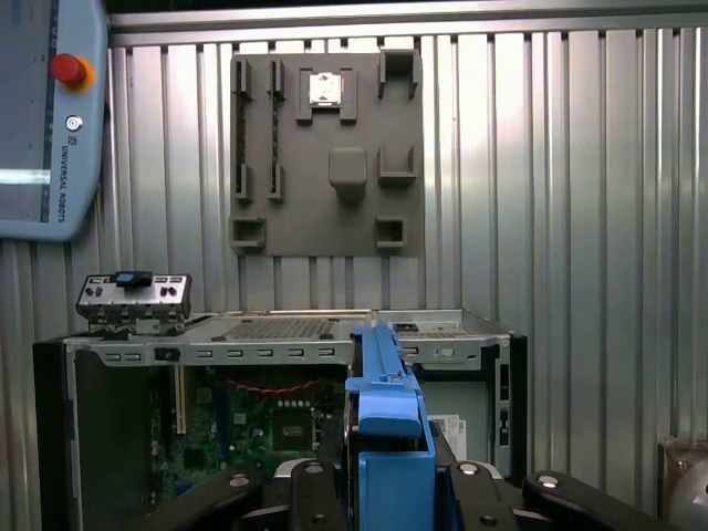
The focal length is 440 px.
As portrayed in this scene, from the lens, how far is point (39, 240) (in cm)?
45.9

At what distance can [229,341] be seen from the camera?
0.32 metres

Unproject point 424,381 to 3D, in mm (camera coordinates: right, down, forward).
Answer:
(52, 81, 322)

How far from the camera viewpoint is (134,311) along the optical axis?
0.36m

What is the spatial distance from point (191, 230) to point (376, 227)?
20.4 cm

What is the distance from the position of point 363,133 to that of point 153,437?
402mm

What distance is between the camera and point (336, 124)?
0.47 meters

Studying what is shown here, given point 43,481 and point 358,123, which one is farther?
point 358,123

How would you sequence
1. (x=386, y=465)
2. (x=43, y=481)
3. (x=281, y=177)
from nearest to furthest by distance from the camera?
(x=386, y=465), (x=43, y=481), (x=281, y=177)

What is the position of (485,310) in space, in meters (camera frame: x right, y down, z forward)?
(0.144, 0.043, 0.480)

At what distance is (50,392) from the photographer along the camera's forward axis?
0.32m

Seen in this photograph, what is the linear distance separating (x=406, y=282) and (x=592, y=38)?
1.089 ft

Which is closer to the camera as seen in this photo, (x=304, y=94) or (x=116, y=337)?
(x=116, y=337)

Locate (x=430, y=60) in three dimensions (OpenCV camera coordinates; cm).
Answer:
(8.3, -22.9, 47.2)

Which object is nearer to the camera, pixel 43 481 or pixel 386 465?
pixel 386 465

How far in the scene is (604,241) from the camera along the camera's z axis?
0.47 m

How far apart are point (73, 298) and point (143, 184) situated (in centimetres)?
15.2

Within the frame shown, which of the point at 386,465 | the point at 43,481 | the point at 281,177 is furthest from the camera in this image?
the point at 281,177

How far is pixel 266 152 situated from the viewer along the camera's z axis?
1.537 ft

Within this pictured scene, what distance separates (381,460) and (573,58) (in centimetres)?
50.6

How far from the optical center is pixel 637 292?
0.48 m

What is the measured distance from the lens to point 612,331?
478 millimetres

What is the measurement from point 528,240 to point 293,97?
0.30 metres
